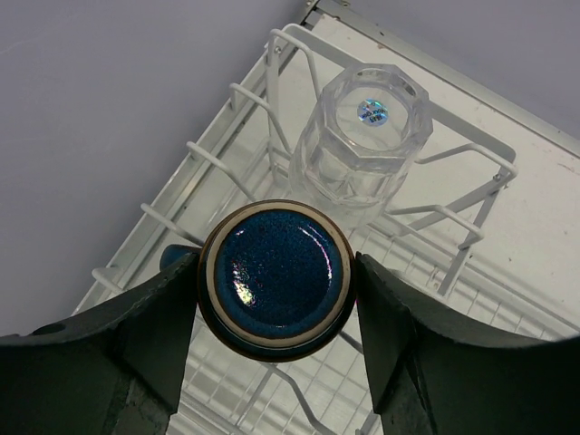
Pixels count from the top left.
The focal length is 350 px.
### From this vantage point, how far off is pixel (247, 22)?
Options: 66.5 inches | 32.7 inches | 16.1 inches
16.1 inches

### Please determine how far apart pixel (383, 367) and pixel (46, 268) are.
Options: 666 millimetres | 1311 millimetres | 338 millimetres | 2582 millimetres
338 millimetres

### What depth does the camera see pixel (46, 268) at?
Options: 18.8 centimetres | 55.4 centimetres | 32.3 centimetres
32.3 centimetres

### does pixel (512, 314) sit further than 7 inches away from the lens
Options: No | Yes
Yes

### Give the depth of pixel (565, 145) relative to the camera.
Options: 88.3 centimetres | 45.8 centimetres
45.8 centimetres

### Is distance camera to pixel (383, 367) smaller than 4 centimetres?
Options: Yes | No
No

